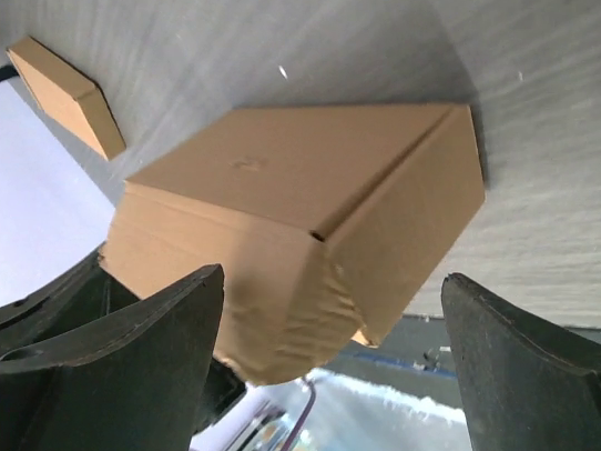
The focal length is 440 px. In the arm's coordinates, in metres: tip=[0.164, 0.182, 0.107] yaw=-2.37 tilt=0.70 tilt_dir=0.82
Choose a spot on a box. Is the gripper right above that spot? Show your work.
Box: pixel (327, 209)
Spot straight below the gripper: (331, 277)
Error right in the picture ≈ -0.012 m
Error up in the picture ≈ 0.017 m
Picture right, in the arm's axes = (cos(yaw), sin(yaw)) = (cos(-2.37), sin(-2.37)) = (-0.717, -0.697)
Picture up, in the arm's axes = (-sin(yaw), cos(yaw)) = (0.697, -0.717)
Move = error right × picture right + error up × picture up = -0.012 × (-0.717, -0.697) + 0.017 × (0.697, -0.717) = (0.020, -0.004) m
Target = tip + move = (0.164, 0.182) + (0.020, -0.004) = (0.184, 0.178) m
Distance to move = √(0.020² + (-0.004)²) = 0.02040 m
Lined up (within 0.02 m)? 0.02040 ≥ 0.02, so no
